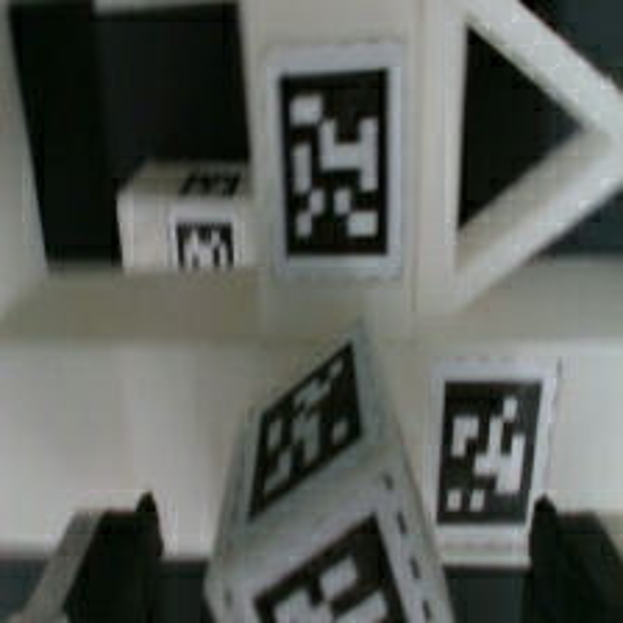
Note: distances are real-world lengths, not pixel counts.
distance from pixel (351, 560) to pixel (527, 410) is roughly 5.2 cm
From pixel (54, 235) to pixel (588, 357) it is 19.6 cm.
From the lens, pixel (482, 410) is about 9.9 cm away.
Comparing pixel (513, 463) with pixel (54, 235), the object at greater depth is pixel (54, 235).
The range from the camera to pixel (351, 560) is 6.9 cm.
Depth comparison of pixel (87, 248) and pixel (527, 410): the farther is pixel (87, 248).
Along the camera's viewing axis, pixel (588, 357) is 9.6 cm out.
